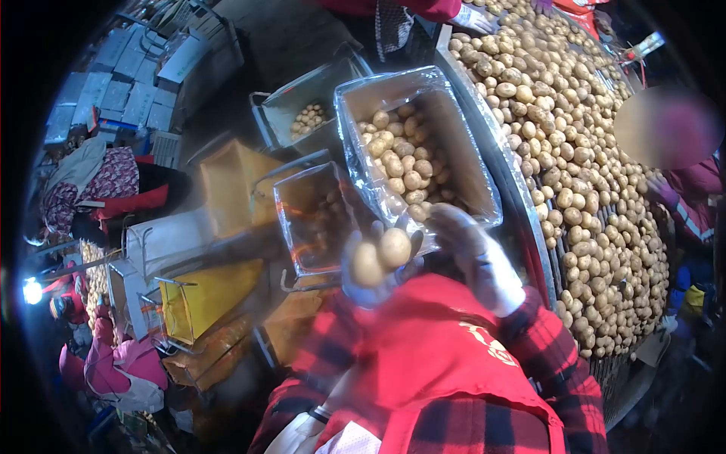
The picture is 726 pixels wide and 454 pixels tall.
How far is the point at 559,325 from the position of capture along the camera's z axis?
0.248 m

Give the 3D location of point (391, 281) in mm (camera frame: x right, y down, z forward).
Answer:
(22, 47, 382)

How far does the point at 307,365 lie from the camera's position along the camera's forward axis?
35.3 cm

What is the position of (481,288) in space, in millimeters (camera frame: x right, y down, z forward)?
(137, 48, 287)

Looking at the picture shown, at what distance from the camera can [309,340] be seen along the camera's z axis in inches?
14.56

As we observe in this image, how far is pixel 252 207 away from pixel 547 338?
2.372ft

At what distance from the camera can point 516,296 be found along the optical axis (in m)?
0.260

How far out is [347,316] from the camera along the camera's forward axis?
372 mm

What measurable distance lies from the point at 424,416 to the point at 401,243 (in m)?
0.241

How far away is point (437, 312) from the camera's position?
387 millimetres

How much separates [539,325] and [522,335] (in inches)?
1.09

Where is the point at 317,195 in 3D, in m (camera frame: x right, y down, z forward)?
(-0.295, -0.276, 1.087)

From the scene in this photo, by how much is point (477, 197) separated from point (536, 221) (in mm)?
157

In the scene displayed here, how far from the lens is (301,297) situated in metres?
0.722

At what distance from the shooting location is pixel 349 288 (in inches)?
15.44

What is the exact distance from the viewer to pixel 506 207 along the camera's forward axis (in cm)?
53.7

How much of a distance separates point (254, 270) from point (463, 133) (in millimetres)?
1313
